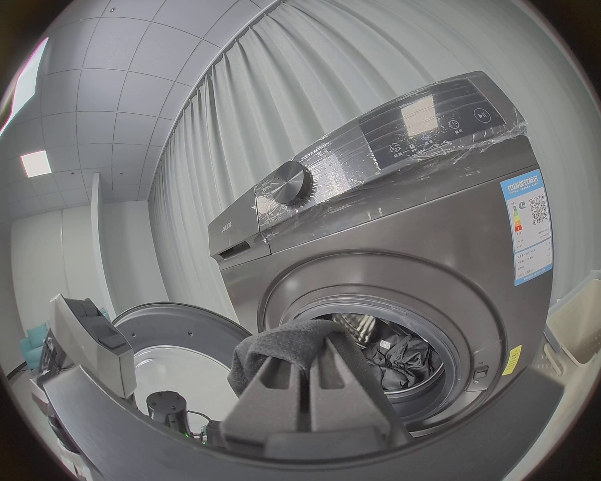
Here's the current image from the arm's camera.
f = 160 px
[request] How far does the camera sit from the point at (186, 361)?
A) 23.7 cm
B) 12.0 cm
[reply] A) 23.7 cm
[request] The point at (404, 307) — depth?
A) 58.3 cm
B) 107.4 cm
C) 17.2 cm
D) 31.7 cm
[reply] C) 17.2 cm
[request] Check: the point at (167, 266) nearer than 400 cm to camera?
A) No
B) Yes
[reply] B) Yes
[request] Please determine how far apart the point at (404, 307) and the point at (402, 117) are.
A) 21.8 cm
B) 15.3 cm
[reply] A) 21.8 cm
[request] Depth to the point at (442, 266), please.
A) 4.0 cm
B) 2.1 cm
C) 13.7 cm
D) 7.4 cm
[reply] C) 13.7 cm
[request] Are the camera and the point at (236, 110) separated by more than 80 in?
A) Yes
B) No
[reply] B) No
